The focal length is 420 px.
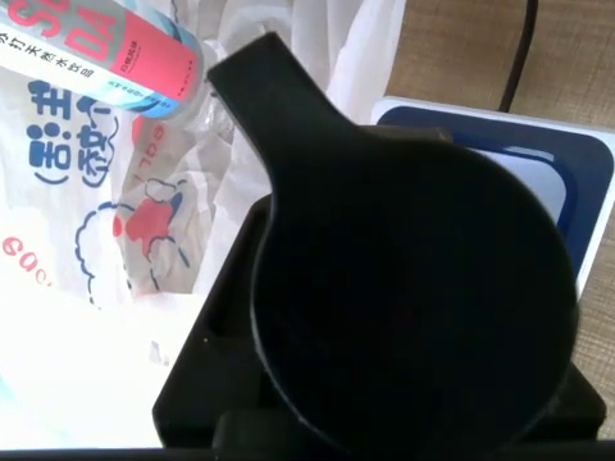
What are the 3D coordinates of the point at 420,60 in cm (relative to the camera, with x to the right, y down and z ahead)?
(6.0, -9.0, 22.0)

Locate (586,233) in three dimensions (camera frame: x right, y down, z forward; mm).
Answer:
(90, 1, 133)

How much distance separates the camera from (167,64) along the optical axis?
22.4 centimetres

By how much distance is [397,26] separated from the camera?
0.185 m

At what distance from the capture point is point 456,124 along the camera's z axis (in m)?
0.146

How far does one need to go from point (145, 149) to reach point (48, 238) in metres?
0.093

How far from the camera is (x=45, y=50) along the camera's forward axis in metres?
0.175

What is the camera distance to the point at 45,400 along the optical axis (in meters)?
0.214

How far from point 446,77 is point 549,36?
49 millimetres

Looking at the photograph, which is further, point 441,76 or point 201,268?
point 201,268

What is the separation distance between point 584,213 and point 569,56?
104 millimetres

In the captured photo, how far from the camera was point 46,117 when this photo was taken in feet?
0.910

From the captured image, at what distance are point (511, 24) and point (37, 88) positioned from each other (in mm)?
285

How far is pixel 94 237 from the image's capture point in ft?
0.958

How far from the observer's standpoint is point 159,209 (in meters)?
0.312

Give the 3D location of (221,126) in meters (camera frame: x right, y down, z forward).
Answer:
(-0.058, -0.071, 0.281)

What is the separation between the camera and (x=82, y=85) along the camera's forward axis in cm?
20.1

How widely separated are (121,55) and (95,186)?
0.392 ft

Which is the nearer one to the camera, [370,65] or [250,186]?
[370,65]

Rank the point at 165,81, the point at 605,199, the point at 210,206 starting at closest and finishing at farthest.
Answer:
1. the point at 605,199
2. the point at 165,81
3. the point at 210,206

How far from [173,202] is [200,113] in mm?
73

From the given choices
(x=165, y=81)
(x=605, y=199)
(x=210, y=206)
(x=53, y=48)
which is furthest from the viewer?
(x=210, y=206)
